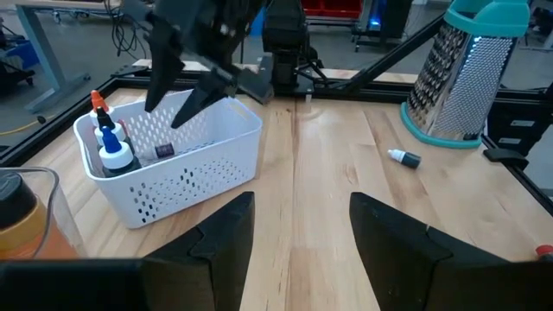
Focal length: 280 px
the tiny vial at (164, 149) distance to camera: 0.407 m
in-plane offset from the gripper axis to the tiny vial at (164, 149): left by 0.178 m, down by 0.071 m
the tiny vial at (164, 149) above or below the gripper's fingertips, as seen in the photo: above
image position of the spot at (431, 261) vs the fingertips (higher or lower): lower
